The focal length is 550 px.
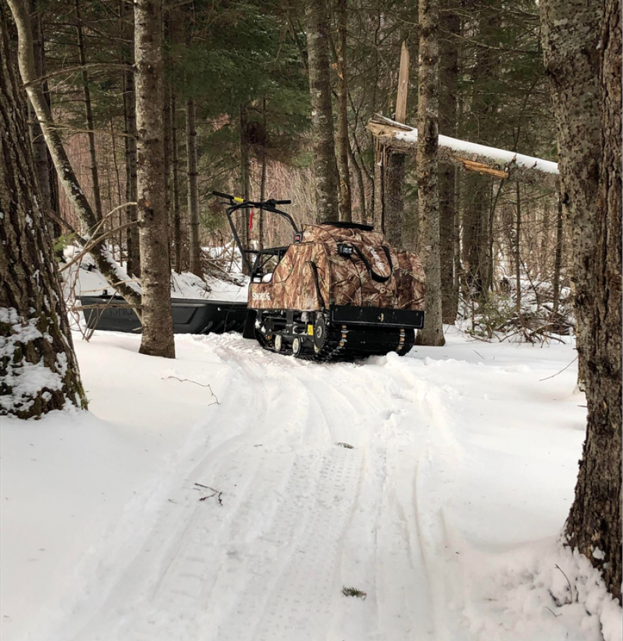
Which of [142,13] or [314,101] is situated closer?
[142,13]

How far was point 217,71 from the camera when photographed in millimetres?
10734

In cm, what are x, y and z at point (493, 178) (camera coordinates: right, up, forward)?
(348, 272, 1059)

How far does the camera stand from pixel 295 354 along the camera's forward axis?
721cm

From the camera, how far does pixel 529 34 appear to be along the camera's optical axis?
8.77 metres

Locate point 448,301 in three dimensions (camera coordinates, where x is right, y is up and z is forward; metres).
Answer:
(2.62, 0.37, 10.60)

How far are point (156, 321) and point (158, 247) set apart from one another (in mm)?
750

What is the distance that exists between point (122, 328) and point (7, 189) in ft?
21.6

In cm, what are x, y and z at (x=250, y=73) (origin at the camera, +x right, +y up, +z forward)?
(-124, 507, 1134)

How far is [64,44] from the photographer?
394 inches

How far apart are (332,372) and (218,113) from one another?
10220mm

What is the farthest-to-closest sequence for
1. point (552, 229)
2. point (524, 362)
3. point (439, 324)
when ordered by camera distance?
point (552, 229), point (439, 324), point (524, 362)

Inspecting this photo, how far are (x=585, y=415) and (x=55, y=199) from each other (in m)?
8.56

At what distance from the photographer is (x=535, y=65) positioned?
29.2 feet

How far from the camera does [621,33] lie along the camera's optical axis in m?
1.46

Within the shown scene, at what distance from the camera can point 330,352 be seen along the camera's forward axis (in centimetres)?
659

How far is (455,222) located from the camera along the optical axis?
41.2 feet

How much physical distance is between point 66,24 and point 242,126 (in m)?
6.83

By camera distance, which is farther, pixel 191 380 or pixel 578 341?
pixel 191 380

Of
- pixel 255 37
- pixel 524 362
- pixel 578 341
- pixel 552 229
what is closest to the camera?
pixel 578 341

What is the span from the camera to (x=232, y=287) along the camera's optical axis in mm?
16969

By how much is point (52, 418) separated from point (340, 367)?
3.94 m
